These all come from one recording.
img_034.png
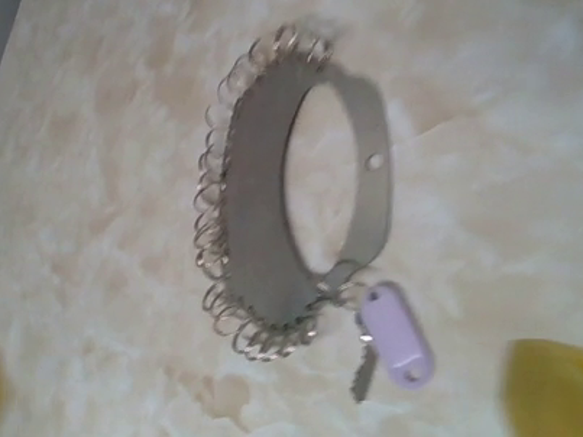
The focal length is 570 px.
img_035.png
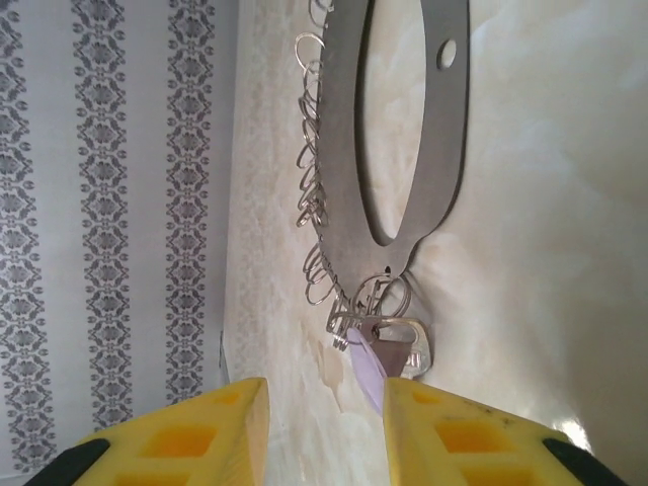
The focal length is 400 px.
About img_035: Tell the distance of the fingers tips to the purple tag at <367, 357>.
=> ~4.2 cm
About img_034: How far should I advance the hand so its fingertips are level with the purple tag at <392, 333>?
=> ~13.6 cm
